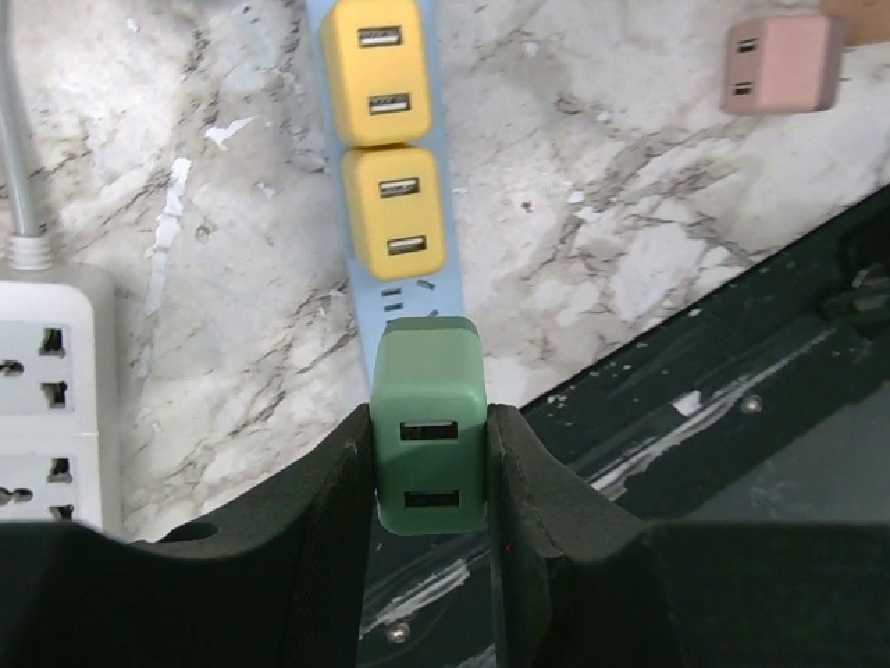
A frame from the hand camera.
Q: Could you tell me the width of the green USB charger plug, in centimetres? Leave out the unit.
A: 2.3
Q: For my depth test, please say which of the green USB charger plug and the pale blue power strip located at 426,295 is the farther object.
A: pale blue power strip
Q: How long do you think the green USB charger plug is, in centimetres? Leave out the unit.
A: 5.1
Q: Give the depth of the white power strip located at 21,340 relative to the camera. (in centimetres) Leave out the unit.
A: 20.3
